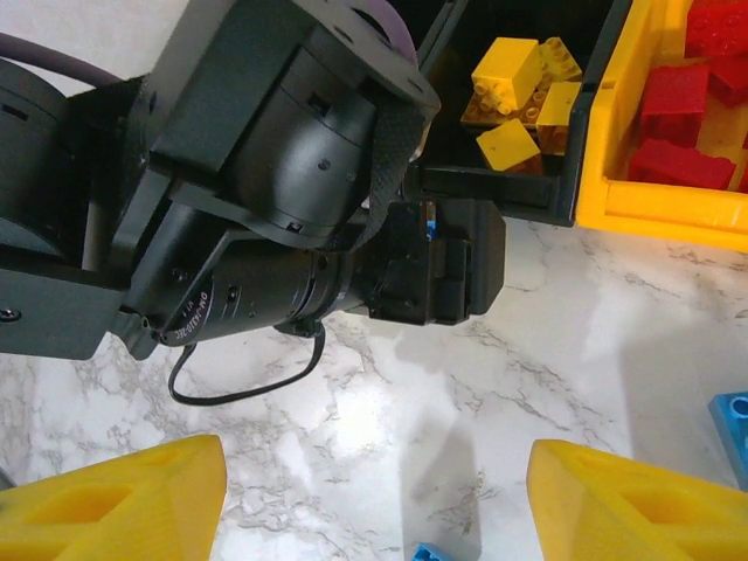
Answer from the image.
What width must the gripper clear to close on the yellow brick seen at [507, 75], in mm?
42 mm
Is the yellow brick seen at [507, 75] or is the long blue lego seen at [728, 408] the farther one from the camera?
The yellow brick
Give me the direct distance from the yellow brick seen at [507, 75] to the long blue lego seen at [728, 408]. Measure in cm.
23.3 cm
